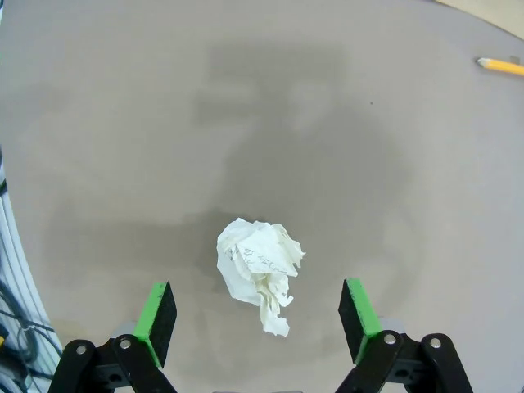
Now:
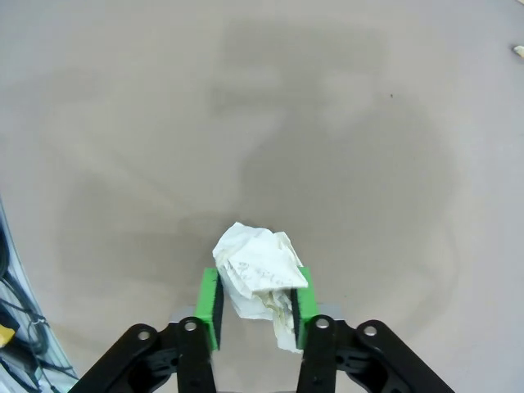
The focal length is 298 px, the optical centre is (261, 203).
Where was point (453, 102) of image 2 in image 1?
[420, 108]
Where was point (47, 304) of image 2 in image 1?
[49, 300]
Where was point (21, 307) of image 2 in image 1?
[11, 313]
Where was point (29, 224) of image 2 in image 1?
[37, 221]
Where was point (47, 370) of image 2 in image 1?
[36, 378]
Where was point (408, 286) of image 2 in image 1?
[388, 269]
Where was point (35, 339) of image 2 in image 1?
[25, 347]
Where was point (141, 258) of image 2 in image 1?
[148, 248]
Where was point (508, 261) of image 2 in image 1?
[478, 246]
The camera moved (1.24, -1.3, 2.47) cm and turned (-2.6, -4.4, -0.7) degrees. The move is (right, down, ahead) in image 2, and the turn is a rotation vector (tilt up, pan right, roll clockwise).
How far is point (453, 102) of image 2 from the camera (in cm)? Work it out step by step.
Match in image 1: (420, 108)
Lens distortion: too large to triangulate
Depth ≈ 13.0 cm
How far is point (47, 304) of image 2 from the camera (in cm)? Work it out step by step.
Match in image 1: (49, 300)
Lens distortion: too large to triangulate
Depth ≈ 19.9 cm
